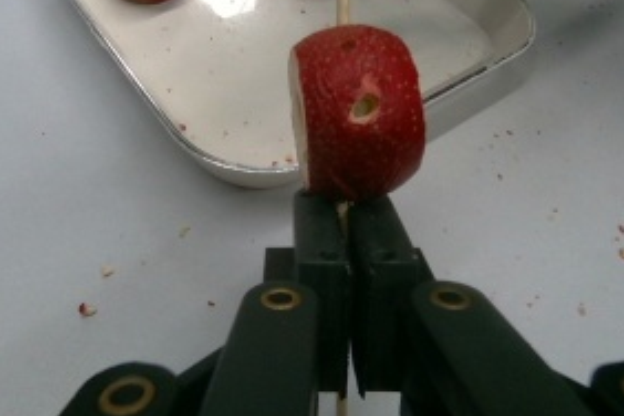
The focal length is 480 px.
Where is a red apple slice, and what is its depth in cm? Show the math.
Pixel: (357, 111)
Edges: (345, 25), (370, 198)
Apparent size = sqrt((370 - 345)**2 + (198 - 25)**2) = 175 px
Physical size ~ 3.0 cm
Depth = focal length * physical size / apparent size = 480 * 3.0 / 175 = 8.2 cm
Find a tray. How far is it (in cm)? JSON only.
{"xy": [198, 47], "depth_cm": 17.4}
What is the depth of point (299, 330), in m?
0.06
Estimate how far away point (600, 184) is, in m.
0.17
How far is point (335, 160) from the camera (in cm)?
8.1
